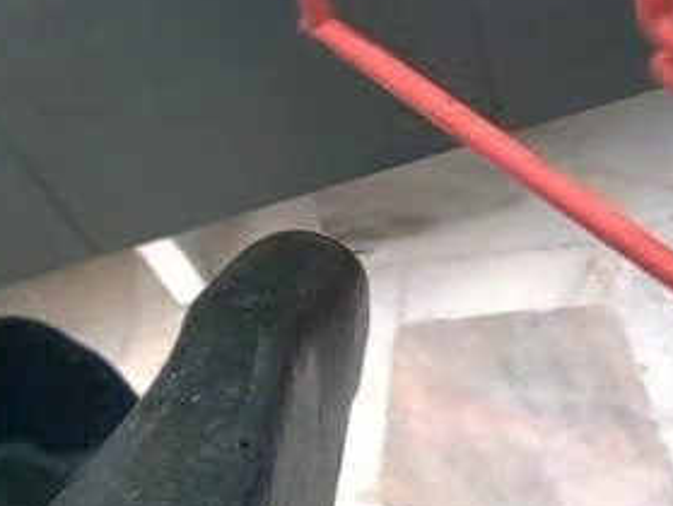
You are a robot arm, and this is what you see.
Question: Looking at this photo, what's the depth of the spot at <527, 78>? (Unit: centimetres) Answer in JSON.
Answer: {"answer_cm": 78.9}

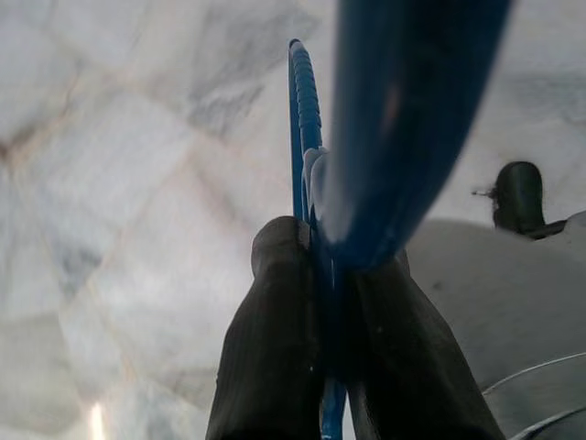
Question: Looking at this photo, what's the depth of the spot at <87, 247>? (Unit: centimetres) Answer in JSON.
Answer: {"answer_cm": 67.6}

